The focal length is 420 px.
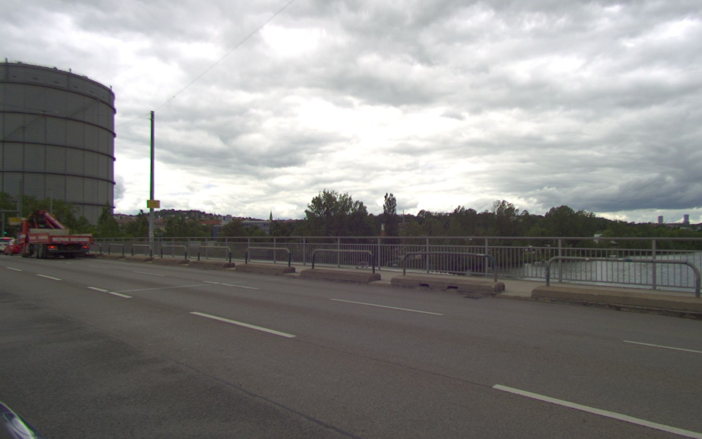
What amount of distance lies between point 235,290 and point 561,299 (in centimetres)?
801

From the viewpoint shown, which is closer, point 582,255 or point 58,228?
point 582,255

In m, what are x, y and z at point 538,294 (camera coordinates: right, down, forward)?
(4.32, 1.68, 9.58)

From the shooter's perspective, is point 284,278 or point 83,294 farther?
point 284,278

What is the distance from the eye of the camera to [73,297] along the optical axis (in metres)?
9.77

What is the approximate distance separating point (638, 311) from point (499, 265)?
5.20m

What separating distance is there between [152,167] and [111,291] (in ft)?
81.7

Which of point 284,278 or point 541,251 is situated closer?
point 541,251

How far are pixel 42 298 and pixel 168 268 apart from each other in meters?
9.78

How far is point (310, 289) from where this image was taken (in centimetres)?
1157

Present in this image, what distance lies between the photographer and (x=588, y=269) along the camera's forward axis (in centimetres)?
1157

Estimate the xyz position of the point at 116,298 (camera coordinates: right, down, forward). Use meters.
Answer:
(-5.21, 1.71, 9.55)

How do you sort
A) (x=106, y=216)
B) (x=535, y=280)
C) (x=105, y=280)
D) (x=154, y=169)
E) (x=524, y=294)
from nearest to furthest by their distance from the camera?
(x=524, y=294), (x=535, y=280), (x=105, y=280), (x=154, y=169), (x=106, y=216)

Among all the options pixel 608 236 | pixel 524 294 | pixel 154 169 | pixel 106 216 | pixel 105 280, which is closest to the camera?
pixel 524 294

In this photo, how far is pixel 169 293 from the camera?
1061 cm

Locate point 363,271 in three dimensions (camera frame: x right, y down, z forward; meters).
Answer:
(0.47, 1.91, 15.81)

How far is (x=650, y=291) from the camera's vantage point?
9.88m

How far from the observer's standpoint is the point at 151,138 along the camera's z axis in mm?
33233

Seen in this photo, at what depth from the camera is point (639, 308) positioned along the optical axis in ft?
27.0

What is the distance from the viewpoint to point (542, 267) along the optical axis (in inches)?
492

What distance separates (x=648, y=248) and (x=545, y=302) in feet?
12.0

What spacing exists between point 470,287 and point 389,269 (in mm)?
7002

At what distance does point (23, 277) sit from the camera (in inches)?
575
